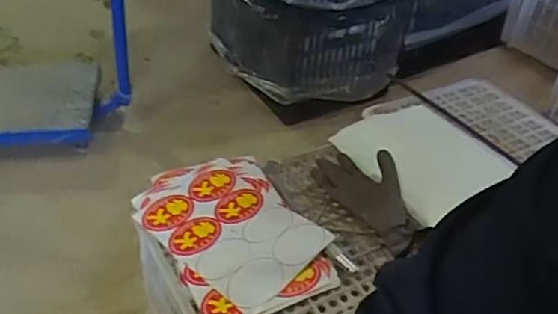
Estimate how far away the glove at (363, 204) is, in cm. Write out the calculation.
Edges: (319, 158), (412, 245)
Actual span ≈ 20.4 cm
Span in the image = √((412 - 319)² + (245 - 158)²) = 127 px
Focal length ≈ 570 px
Depth = focal length × actual span / span in the image = 570 × 20.4 / 127 = 91.6 cm
